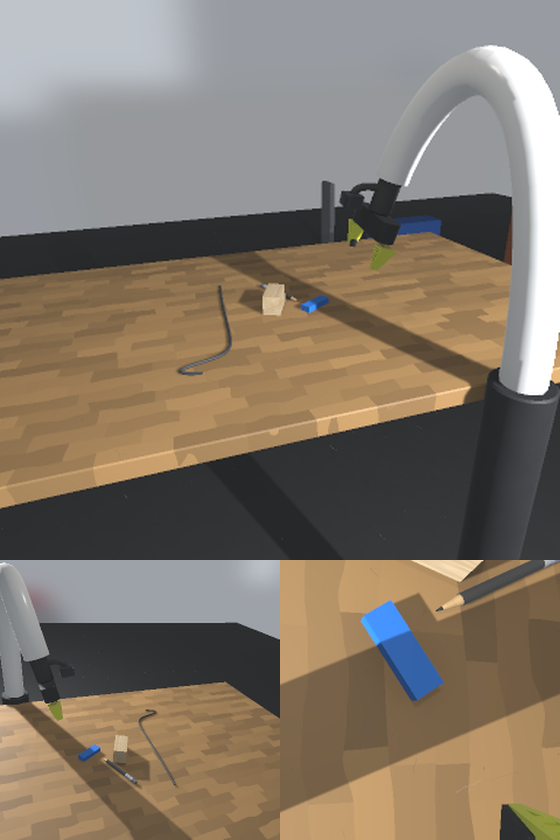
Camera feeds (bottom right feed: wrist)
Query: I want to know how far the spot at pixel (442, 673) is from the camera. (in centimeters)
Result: 23.8 centimeters
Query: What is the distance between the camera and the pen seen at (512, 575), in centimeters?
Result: 25.0 centimeters
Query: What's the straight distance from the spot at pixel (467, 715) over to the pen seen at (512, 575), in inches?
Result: 4.2 inches
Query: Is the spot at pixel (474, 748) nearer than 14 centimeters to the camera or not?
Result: No
